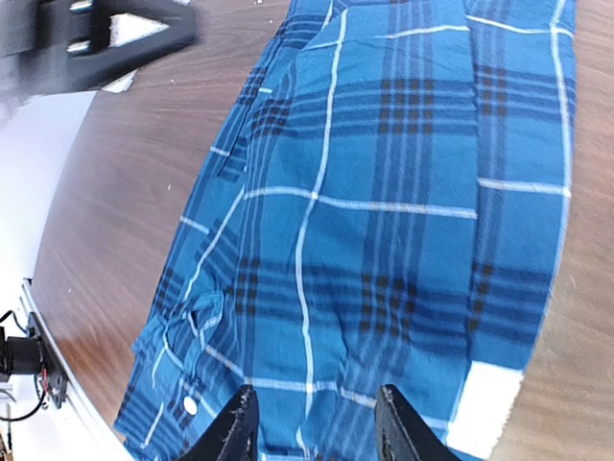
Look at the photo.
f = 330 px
The spot at pixel [146, 103] is more remote from the camera than the spot at pixel [188, 396] by 154 mm.
Between the spot at pixel [291, 216] and the spot at pixel [53, 129], the more distant from the lens is the spot at pixel [53, 129].
The z-distance from the camera to the spot at pixel [560, 66] is 149 mm.
From the lens, the spot at pixel [39, 351] is about 353 mm away.
The range from the camera to the spot at pixel [319, 94] is 217 mm.
